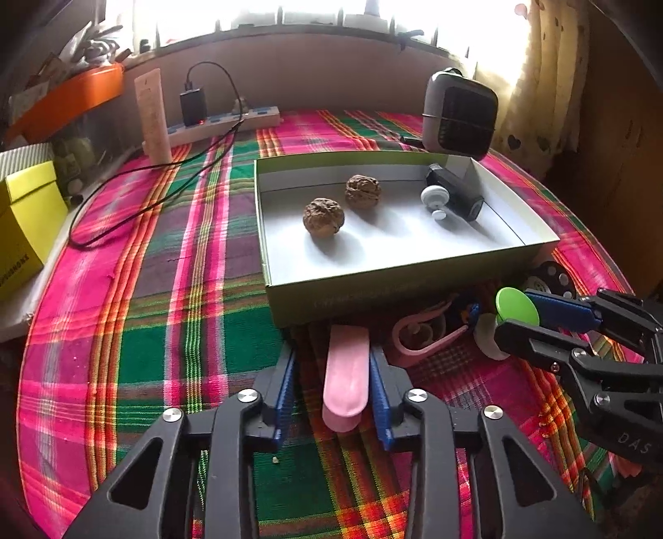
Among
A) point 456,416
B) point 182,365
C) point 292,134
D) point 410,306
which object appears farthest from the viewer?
point 292,134

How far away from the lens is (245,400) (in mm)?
74

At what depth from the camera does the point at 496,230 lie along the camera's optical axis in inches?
8.09

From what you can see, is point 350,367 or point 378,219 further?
point 378,219

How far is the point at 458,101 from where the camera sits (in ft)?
0.809

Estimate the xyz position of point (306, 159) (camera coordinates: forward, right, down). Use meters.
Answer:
(0.205, -0.022, -0.107)

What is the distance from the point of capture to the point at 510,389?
0.112 meters

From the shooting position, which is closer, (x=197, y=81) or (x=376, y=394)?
(x=376, y=394)

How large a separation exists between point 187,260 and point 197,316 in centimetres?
5.2

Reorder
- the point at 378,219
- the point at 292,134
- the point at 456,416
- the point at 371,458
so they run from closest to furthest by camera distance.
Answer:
the point at 456,416, the point at 371,458, the point at 378,219, the point at 292,134

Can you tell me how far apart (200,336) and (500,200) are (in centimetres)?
28.9

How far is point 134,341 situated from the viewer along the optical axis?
120 mm

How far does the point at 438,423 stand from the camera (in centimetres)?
6.3

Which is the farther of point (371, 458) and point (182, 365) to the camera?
point (182, 365)

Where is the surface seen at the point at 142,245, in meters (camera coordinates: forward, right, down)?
(0.172, -0.161, -0.031)

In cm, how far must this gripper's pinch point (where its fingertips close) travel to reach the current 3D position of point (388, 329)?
3.4

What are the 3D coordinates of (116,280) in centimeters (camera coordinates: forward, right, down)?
(14.7, -16.8, -0.1)

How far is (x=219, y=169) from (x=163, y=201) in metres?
0.079

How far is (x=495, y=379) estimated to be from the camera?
0.116m

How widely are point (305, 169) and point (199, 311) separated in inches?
5.90

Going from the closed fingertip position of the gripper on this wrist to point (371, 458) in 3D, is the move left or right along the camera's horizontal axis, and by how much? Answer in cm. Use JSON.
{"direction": "right", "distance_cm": 1.8}

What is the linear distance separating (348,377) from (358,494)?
56 mm

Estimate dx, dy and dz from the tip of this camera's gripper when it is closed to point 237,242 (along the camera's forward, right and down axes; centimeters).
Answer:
(4.5, -6.8, -6.3)

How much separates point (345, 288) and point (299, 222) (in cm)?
9.2

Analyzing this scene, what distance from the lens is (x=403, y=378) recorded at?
8.8 centimetres

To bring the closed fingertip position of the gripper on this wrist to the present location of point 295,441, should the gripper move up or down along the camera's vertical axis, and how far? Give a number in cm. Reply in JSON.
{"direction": "down", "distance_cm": 3.7}

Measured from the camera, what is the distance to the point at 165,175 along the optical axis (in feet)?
0.832
